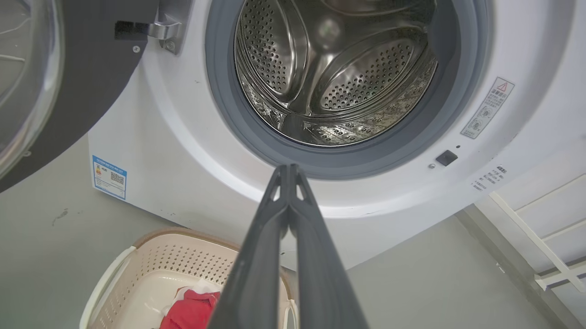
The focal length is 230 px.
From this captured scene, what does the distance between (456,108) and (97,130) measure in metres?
0.54

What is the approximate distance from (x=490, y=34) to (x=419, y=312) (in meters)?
0.86

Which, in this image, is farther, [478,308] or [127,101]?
[478,308]

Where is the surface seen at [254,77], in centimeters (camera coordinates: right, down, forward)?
(-11.3, -24.8, 68.6)

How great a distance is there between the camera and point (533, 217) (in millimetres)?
1372

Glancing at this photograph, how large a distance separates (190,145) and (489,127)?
44.0 centimetres

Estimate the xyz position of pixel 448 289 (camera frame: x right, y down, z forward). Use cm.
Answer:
(64.1, 53.5, 89.4)

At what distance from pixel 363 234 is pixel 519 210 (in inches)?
66.22

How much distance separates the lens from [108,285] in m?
0.30

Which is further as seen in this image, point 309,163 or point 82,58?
point 309,163

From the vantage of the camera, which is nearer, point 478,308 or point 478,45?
point 478,45

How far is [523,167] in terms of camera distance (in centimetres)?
30.5

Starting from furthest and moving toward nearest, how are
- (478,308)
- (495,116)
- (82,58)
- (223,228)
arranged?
(478,308) → (223,228) → (495,116) → (82,58)

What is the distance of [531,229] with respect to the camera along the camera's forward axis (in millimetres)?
1392

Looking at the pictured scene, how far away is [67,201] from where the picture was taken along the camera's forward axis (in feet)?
1.47

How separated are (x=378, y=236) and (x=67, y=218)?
0.62 meters

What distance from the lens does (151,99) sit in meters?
0.32

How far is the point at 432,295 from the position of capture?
0.83 metres

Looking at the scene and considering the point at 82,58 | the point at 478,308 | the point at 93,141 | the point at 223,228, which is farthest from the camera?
the point at 478,308

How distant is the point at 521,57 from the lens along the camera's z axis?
238mm

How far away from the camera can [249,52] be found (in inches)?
25.62

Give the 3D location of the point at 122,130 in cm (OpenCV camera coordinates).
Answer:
(-27.3, -4.6, 35.8)

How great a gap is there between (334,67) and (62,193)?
2.336 ft
